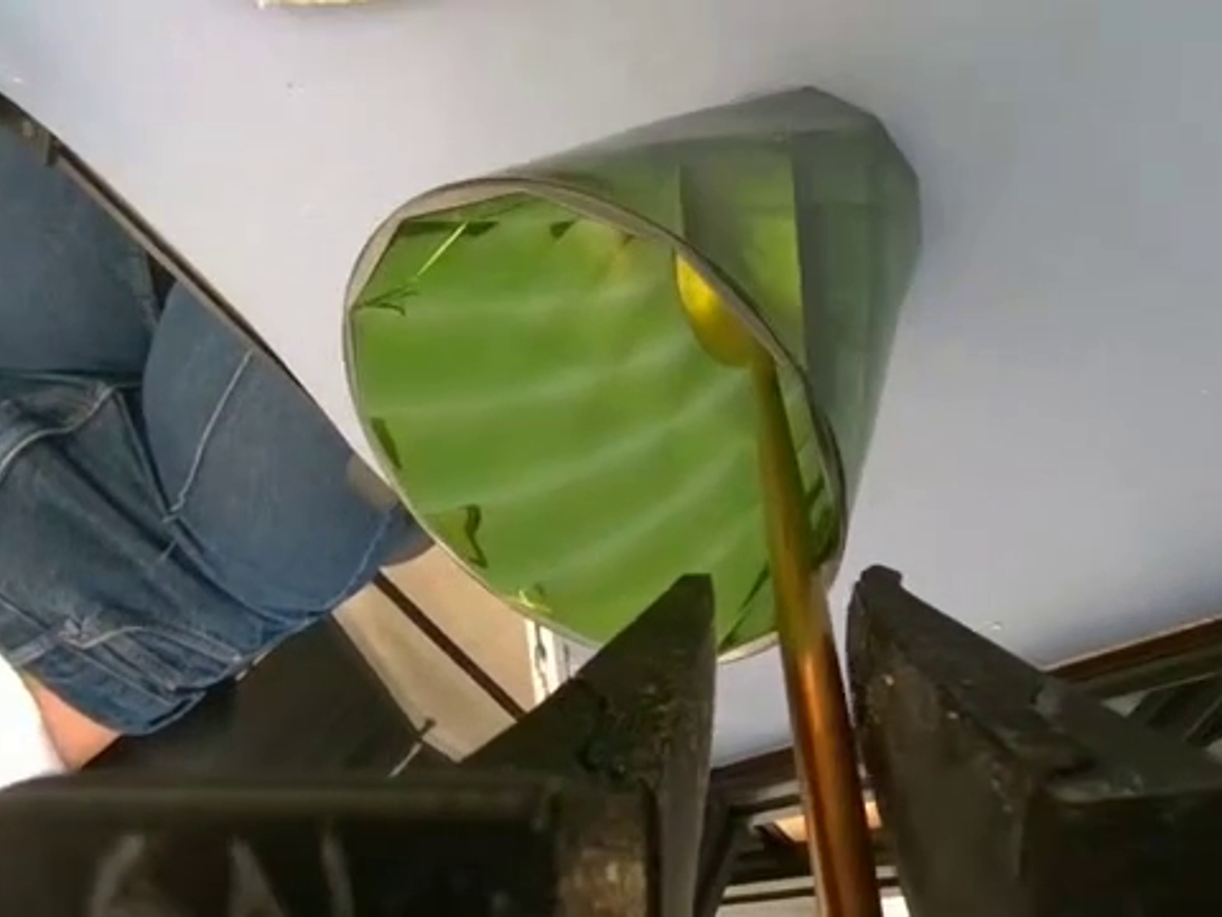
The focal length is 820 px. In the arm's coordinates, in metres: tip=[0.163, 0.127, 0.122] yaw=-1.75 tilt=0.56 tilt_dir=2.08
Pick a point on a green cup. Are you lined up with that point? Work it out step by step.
Green cup: at (619, 383)
Spot straight below the gripper: (817, 525)
Offset right in the picture ≈ -0.061 m
Offset up in the picture ≈ -0.021 m (measured parallel to the ground, though from here the point appears above the landing spot)
Picture right, in the arm's axes = (cos(yaw), sin(yaw)) = (cos(-1.75), sin(-1.75)) = (-0.178, -0.984)
Picture up, in the arm's axes = (-sin(yaw), cos(yaw)) = (0.984, -0.178)
Move = offset right × picture right + offset up × picture up = -0.061 × (-0.178, -0.984) + (-0.021) × (0.984, -0.178) = (-0.010, 0.064) m
Goal = tip + move = (0.163, 0.127) + (-0.010, 0.064) = (0.153, 0.191) m
Length of the move = √((-0.010)² + 0.064²) = 0.065 m
Lined up (within 0.02 m)? 0.065 ≥ 0.02, so no
